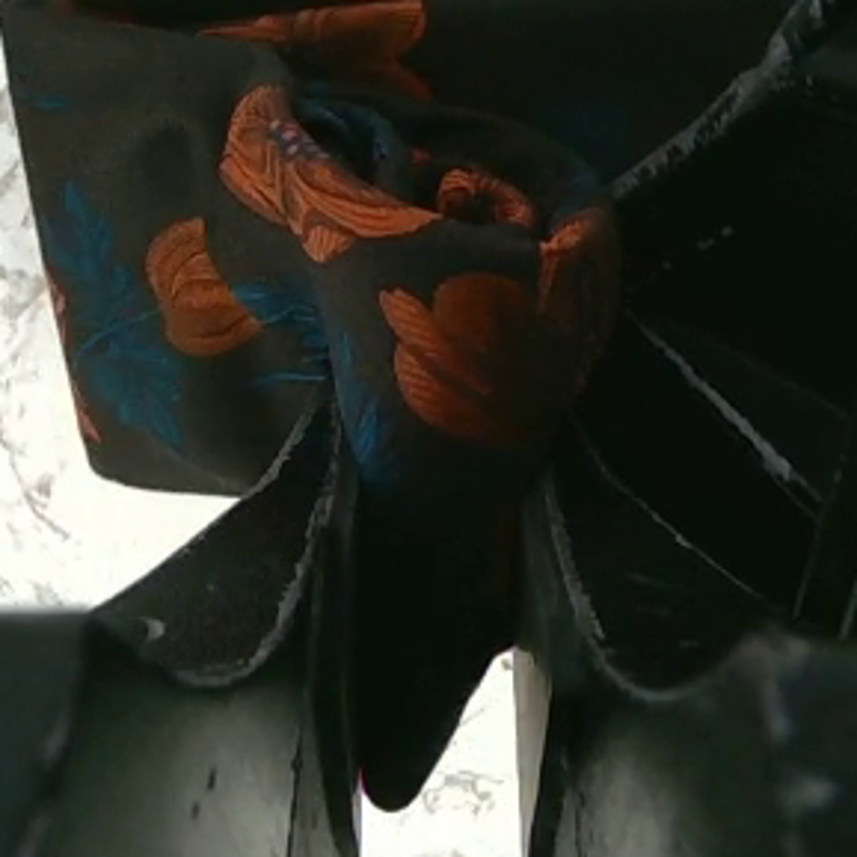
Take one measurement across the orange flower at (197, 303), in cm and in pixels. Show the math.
True size ≈ 1.8 cm
Opposite edges: (160, 235), (224, 352)
Apparent size = √((224 - 160)² + (352 - 235)²) = 133 px
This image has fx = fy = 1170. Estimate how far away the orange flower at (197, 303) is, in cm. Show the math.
Depth = focal length × true size / apparent size = 1170 × 1.8 / 133 = 15.8 cm
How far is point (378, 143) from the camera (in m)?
0.130
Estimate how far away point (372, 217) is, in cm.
11.4
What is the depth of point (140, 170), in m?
0.150
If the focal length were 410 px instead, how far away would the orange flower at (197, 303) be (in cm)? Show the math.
Depth = focal length × true size / apparent size = 410 × 1.8 / 133 = 5.5 cm
